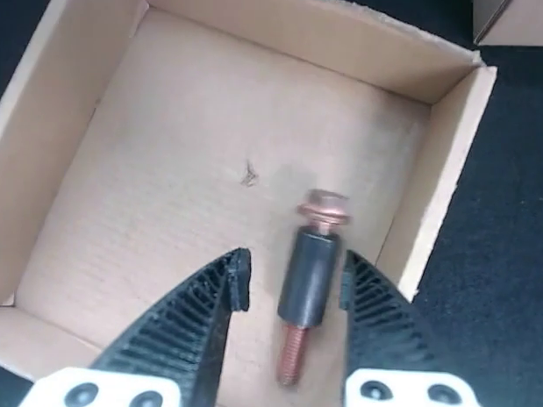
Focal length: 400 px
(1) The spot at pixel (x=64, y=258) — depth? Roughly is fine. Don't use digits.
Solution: One hundred eighty-five millimetres.
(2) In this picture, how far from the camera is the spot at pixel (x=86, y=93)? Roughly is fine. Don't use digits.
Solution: One hundred seventy-nine millimetres.
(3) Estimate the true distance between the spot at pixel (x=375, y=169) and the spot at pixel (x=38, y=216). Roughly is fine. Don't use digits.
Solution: One hundred fifty-four millimetres.
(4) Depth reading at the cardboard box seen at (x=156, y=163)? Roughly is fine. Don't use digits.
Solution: One hundred eighty-four millimetres.
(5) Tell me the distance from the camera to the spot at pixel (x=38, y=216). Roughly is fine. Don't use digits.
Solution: One hundred eighty-two millimetres.
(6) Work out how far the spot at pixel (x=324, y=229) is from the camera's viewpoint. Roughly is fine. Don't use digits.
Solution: One hundred sixty-eight millimetres.
